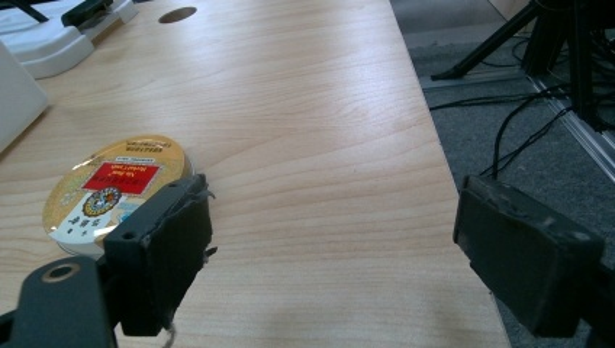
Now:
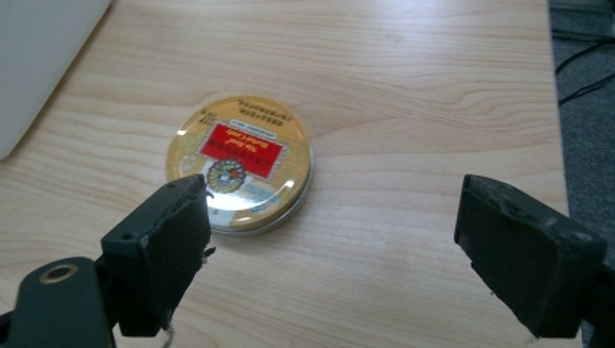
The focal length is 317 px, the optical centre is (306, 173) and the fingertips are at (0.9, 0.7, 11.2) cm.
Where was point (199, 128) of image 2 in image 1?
[86, 169]
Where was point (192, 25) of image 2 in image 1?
[113, 111]
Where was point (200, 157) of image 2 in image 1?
[81, 191]
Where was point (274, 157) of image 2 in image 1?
[151, 176]
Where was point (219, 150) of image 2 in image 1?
[100, 182]
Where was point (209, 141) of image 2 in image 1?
[93, 177]
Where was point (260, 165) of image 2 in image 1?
[135, 185]
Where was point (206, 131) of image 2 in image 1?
[92, 170]
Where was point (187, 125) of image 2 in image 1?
[75, 170]
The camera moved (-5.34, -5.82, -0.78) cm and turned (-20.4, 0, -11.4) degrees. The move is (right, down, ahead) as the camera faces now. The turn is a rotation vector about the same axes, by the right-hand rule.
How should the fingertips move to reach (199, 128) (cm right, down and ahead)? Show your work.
Match in image 1: (86, 169)
Lens distortion: small
Corrected for the turn = (86, 169) rotated by (20.4, 0, 11.4) degrees = (82, 1)
Shift in y = 1 - 128 = -127 px
Pixels from centre = 1 - 173 = -172 px
Depth = (focal length · move down - pixels from centre · move ahead) / shift = (317 · (-5.82) - (-172) · (-0.78)) / (-127) = (-1844.94 - 134.16) / (-127) = -1979.1 / (-127) = 15.6 cm
Right of the camera = (x - centre x) · depth / focal length = (199 - 306) · 15.6 / 317 = -5.3 cm
Down from the camera = (y - centre y) · depth / focal length = (128 - 173) · 15.6 / 317 = -2.2 cm
From the fingertips = (right, down, depth) - fingertips = (-5.3, -2.2, 15.6) - (0.9, 0.7, 11.2) = (-6.2, -2.9, 4.4) cm
If I closed now, would that point be between the fingertips? no
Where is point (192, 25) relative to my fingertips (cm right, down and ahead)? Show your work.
Match in image 1: (113, 111)
Lens distortion: small
Corrected for the turn = (113, 111) rotated by (20.4, 0, 11.4) degrees = (110, -67)
Shift in y = -67 - 25 = -92 px
Pixels from centre = -67 - 173 = -240 px
Depth = (focal length · move down - pixels from centre · move ahead) / shift = (317 · (-5.82) - (-240) · (-0.78)) / (-92) = (-1844.94 - 187.2) / (-92) = -2032.14 / (-92) = 22.1 cm
Right of the camera ≈ -8.1 cm
Down from the camera ≈ -10.5 cm
From the fingertips = (right, down, depth) - fingertips = (-8.1, -10.5, 22.1) - (0.9, 0.7, 11.2) = (-9.0, -11.2, 10.9) cm
If I closed now, would that point be between the fingertips? no
